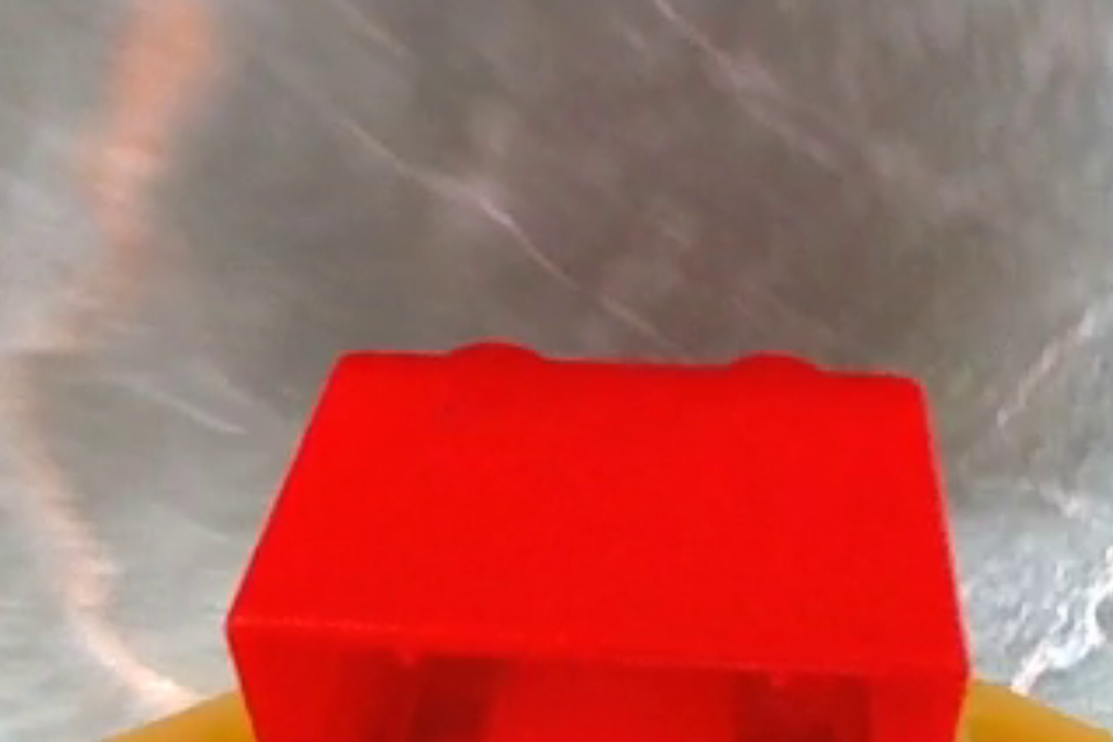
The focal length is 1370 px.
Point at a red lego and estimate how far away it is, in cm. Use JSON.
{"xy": [600, 656], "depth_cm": 5.7}
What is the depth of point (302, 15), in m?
0.10
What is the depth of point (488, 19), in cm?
9.5
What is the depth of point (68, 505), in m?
0.12
